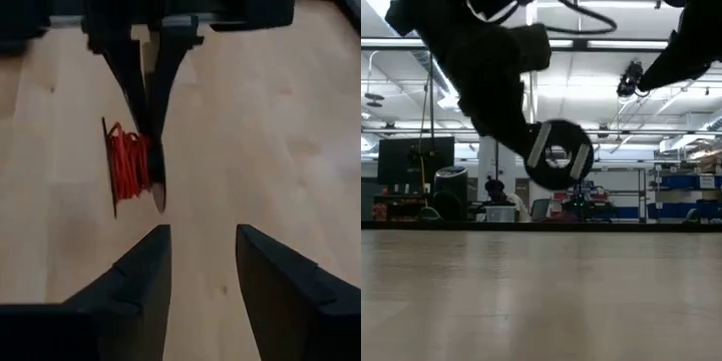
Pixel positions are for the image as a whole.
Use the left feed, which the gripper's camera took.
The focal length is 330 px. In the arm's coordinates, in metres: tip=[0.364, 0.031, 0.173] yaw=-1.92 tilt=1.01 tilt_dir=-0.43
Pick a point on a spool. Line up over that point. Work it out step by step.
Spool: pixel (130, 165)
Where the gripper would land: (160, 344)
Offset right in the picture ≈ -0.030 m
Offset up in the picture ≈ 0.085 m
Picture right, in the arm's axes = (cos(yaw), sin(yaw)) = (cos(-1.92), sin(-1.92)) = (-0.342, -0.940)
Picture up, in the arm's axes = (-sin(yaw), cos(yaw)) = (0.940, -0.342)
Move = offset right * picture right + offset up * picture up = -0.030 * (-0.342, -0.940) + 0.085 * (0.940, -0.342) = (0.090, -0.001) m
New position = tip + move = (0.364, 0.031) + (0.090, -0.001) = (0.454, 0.030) m
Length of the move = sqrt(0.090^2 + (-0.001)^2) = 0.090 m
Lined up to begin with (within 0.02 m)? 0.090 >= 0.02, so no
